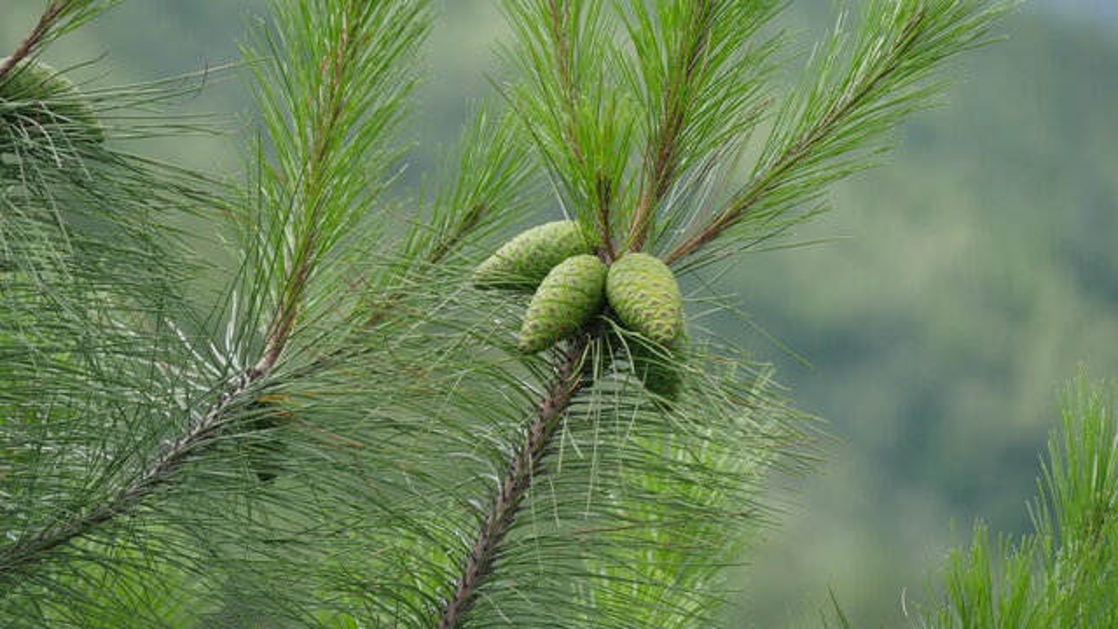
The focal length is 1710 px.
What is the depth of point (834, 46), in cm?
104.5
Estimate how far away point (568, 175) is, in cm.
96.4
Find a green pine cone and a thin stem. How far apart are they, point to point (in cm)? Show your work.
Green pine cone: pixel (530, 257), depth: about 94.9 cm
Thin stem: pixel (797, 151), depth: about 103.4 cm
Gap in the image plane: about 17.4 cm
Depth gap = 103.4 - 94.9 = 8.5 cm
Straight-line distance = sqrt(gap in the image plane^2 + depth gap^2) = sqrt(17.4^2 + 8.5^2) = 19.4 cm
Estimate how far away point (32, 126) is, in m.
0.99
